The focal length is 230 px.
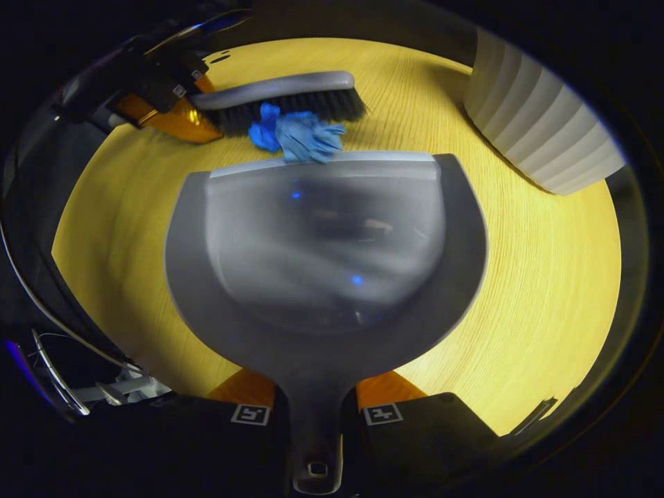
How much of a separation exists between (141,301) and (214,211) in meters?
0.14

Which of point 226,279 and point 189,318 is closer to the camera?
point 189,318

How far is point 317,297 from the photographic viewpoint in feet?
0.49

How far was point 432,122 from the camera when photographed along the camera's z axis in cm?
17.2

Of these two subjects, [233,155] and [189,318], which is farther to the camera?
[233,155]

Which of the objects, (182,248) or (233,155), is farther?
(233,155)

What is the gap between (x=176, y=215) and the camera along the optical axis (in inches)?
5.16

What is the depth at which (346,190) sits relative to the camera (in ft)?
0.52

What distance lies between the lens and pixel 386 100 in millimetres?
183

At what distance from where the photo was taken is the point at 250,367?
9.6 cm

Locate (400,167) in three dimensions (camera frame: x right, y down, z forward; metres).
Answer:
(0.053, -0.069, 0.151)

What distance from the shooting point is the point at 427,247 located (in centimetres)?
14.9

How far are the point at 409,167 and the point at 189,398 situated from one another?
203 millimetres

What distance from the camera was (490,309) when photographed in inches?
5.30

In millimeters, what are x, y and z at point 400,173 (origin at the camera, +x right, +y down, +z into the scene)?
(52, -64, 153)

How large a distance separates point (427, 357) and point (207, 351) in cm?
17.9

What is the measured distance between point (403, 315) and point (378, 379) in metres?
0.05

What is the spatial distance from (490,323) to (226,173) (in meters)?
0.26

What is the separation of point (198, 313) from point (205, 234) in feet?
0.25

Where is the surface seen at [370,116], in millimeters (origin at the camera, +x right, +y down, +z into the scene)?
(41, -146, 178)

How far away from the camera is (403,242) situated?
15.1cm
